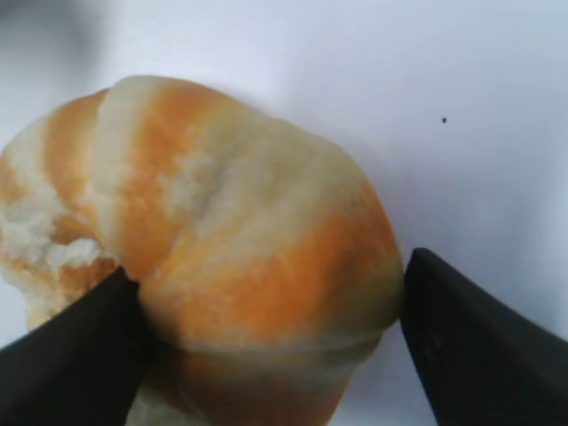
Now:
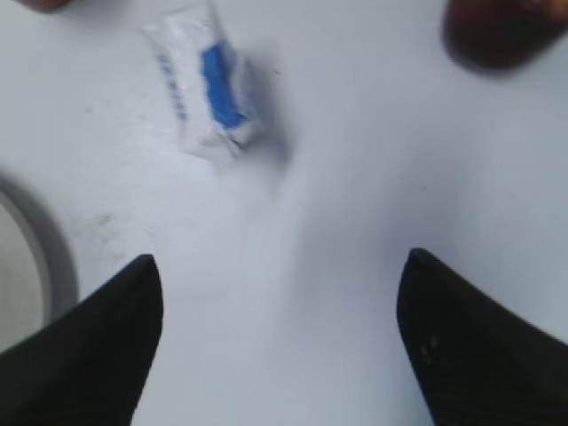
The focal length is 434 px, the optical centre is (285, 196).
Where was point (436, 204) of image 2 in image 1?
[535, 206]
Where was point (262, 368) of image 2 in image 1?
out of view
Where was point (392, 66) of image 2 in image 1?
out of view
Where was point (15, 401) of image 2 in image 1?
on the gripper
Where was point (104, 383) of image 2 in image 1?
on the gripper
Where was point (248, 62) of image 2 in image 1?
out of view
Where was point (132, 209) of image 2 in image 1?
out of view
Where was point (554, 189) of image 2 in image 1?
out of view
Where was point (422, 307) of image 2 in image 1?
on the gripper
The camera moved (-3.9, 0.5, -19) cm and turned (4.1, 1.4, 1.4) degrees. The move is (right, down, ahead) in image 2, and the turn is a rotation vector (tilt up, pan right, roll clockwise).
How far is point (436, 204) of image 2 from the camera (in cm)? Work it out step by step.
Same point in image 1: (535, 206)
Lens distortion: small
Corrected for the turn = (535, 206) rotated by (-4.1, -1.4, -1.4) degrees = (522, 231)
Disparity in x = 522 − 436 = 86 px
Pixels from centre = 522 − 285 = 237 px
Depth = (focal length × move right − pixels from centre × move ahead) ÷ disparity = (434 × (-3.9) − 237 × (-19)) ÷ 86 = (-1692.6 − (-4503)) ÷ 86 = 2810.4 ÷ 86 = 32.7 cm
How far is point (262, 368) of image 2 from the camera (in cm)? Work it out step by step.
Same point in image 1: out of view, so can't triangulate
Depth by eye ≈ 33.5 cm
